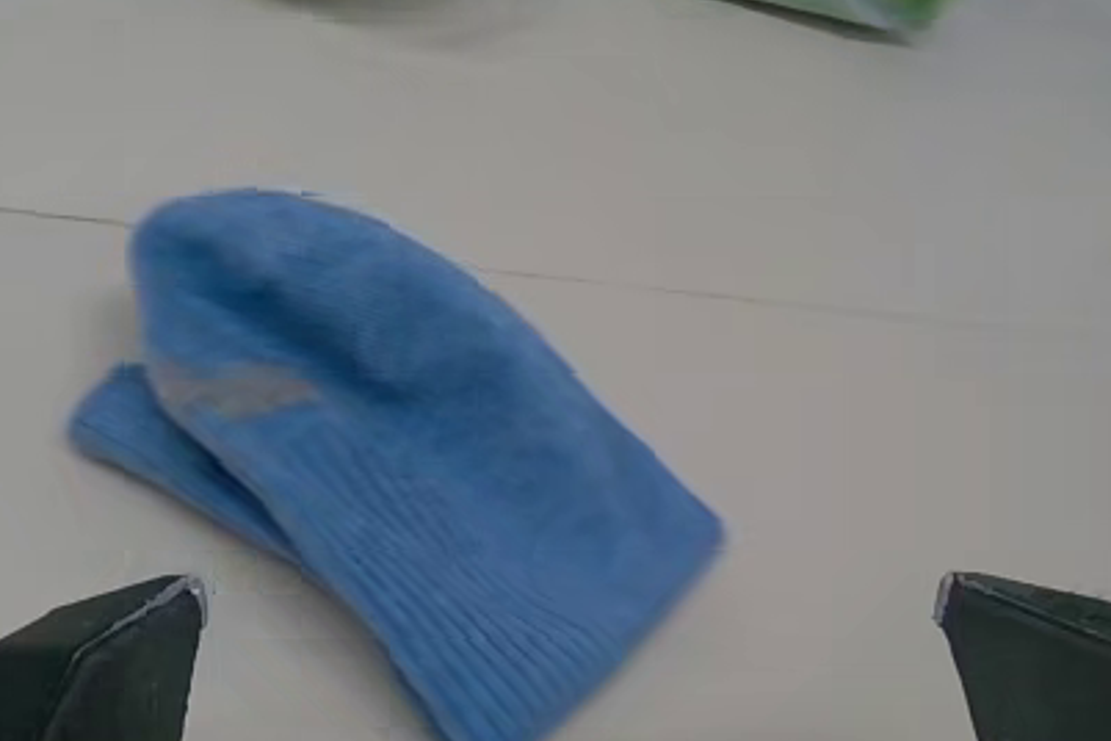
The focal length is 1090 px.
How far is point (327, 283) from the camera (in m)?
0.20
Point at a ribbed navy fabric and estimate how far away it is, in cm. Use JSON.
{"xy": [341, 396], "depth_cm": 19.8}
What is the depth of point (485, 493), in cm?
20.5
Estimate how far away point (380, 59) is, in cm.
32.8
